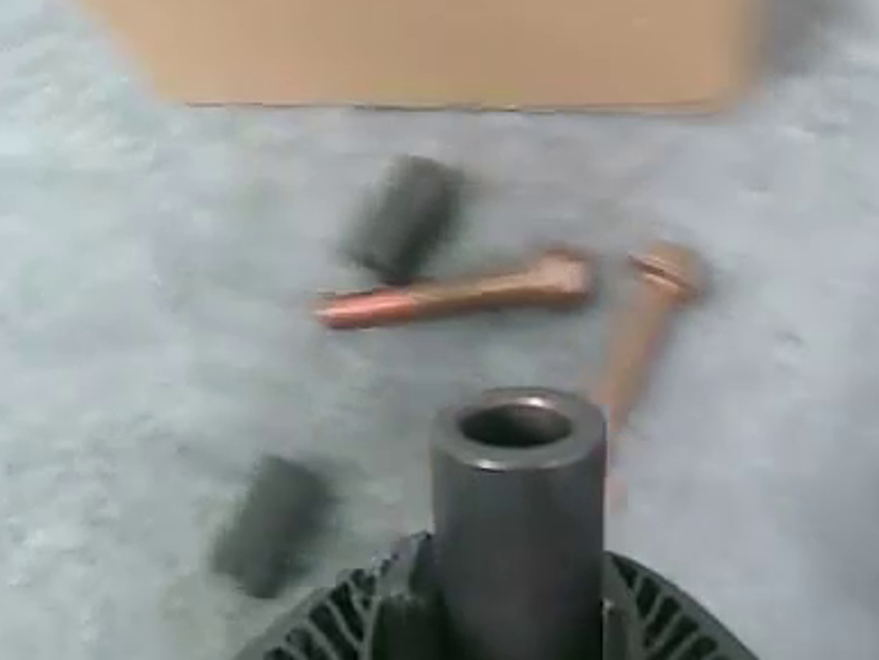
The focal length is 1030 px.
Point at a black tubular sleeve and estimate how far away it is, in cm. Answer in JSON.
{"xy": [519, 542], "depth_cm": 11.4}
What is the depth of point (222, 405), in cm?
28.5
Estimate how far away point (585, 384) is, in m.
0.271
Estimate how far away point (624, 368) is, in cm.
26.0
